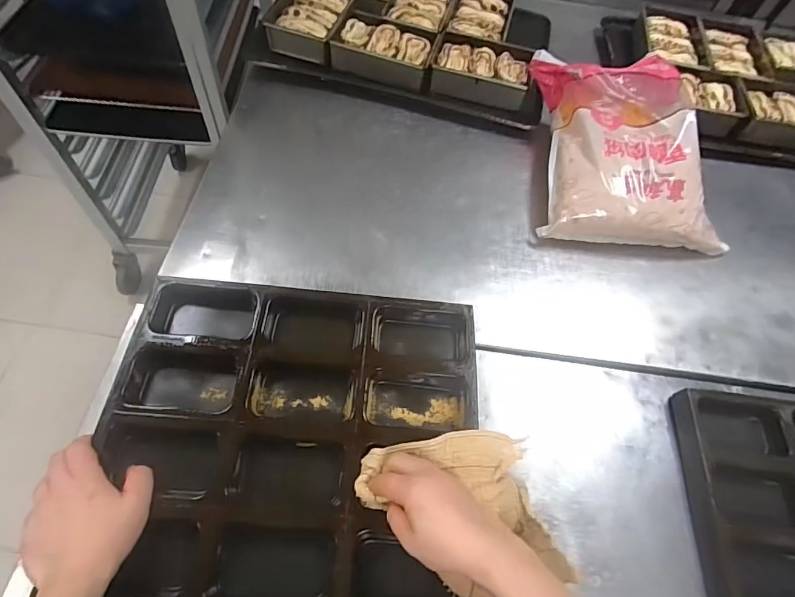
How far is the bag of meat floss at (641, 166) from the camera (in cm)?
75.6
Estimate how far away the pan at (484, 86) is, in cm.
87.8
